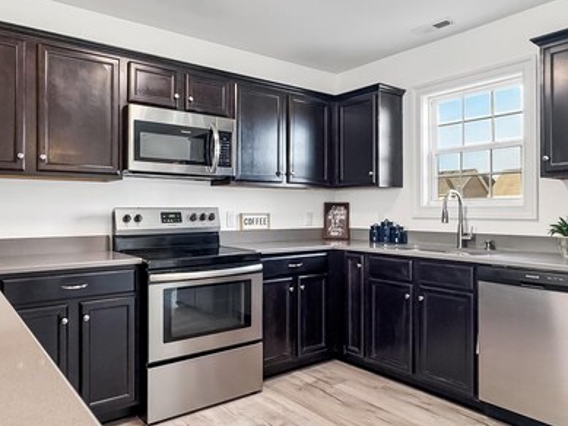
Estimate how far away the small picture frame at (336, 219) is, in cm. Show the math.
Opposite edges: (336, 202), (336, 241)
Physical size ≈ 37.6 cm
Size in the image = 241 − 202 = 39 px
Focal length ≈ 450 px
Depth = focal length × physical size / size in the image = 450 × 37.6 / 39 = 433.8 cm
